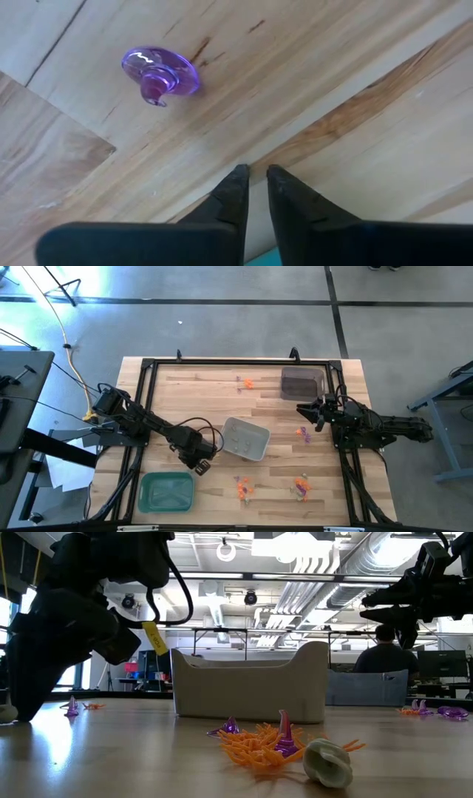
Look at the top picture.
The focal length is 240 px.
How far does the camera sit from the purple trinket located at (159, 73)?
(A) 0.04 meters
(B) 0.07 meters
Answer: (B)
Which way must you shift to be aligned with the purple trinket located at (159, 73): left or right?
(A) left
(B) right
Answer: (A)
